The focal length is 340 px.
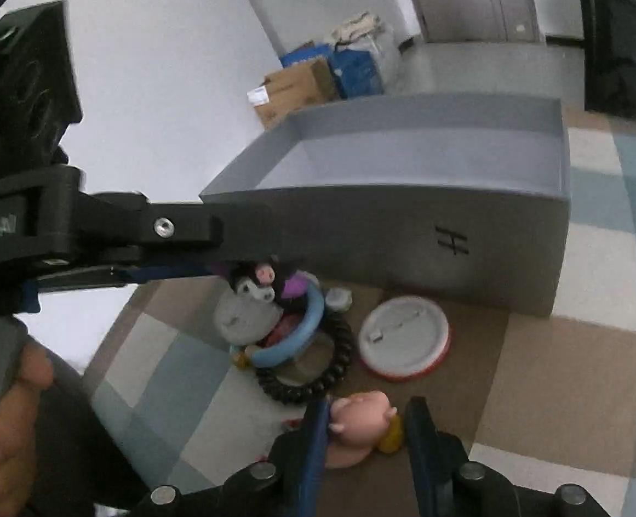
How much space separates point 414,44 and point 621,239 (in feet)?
8.639

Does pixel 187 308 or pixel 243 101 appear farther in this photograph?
pixel 243 101

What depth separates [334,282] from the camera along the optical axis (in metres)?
0.184

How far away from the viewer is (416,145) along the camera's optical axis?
7.98 inches

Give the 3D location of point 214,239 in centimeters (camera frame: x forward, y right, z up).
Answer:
(9.7, -3.0, 0.6)

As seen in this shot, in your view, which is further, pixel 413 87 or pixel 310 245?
pixel 413 87

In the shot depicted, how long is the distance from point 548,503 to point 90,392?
303 millimetres

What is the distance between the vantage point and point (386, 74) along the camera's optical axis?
137.8cm

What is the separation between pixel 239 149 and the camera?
3.932ft

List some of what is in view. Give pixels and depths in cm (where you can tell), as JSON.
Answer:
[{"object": "grey box", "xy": [415, 244], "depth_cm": 13.2}, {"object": "round white pin badge", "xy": [404, 337], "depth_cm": 13.9}, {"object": "light blue ring", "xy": [300, 337]}, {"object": "black coiled band", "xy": [316, 370]}, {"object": "black-and-white cartoon charm", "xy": [262, 280]}, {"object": "checked desk", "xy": [607, 376], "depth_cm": 8.8}]

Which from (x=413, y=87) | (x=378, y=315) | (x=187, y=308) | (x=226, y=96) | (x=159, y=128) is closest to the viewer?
(x=378, y=315)

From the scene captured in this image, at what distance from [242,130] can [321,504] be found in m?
1.262

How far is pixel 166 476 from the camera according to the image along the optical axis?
0.456 feet

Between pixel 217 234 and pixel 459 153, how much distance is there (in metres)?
0.156

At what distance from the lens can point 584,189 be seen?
15.6 centimetres

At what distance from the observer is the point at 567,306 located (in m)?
0.116

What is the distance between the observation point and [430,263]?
13.5 centimetres

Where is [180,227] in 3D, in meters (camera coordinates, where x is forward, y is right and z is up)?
(0.090, -0.039, 0.010)
